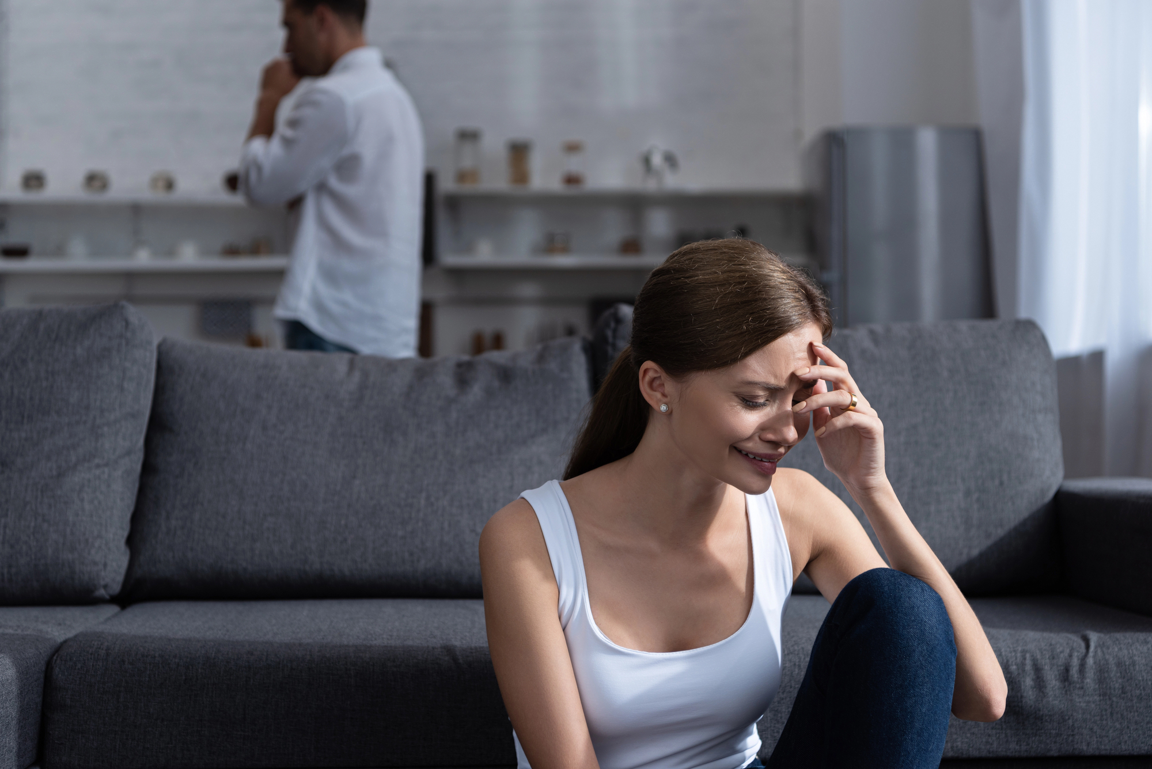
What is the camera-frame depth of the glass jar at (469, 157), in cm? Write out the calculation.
Edges: (468, 128), (468, 185)
True size parallel to the image plane ~ 28.5 cm
Size in the image = 185 - 128 = 57 px
Focal length ~ 940 px
Distance from the camera = focal length * true size / size in the image = 940 * 28.5 / 57 = 470.0 cm
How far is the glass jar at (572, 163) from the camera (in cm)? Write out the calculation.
Edges: (573, 140), (573, 186)
True size parallel to the image plane ~ 23.4 cm
Size in the image = 186 - 140 = 46 px
Distance from the camera = focal length * true size / size in the image = 940 * 23.4 / 46 = 478.2 cm
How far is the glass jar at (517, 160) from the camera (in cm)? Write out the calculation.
Edges: (519, 140), (519, 185)
True size parallel to the image plane ~ 22.6 cm
Size in the image = 185 - 140 = 45 px
Distance from the camera = focal length * true size / size in the image = 940 * 22.6 / 45 = 472.1 cm
